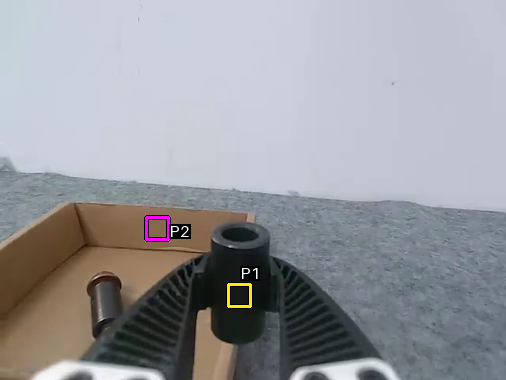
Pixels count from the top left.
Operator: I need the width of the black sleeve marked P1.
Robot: approx. 0.8 in
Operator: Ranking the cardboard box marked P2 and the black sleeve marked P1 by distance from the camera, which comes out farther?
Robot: the cardboard box
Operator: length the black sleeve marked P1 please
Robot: approx. 1.5 in
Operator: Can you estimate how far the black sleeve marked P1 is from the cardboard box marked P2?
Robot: approx. 7.7 in
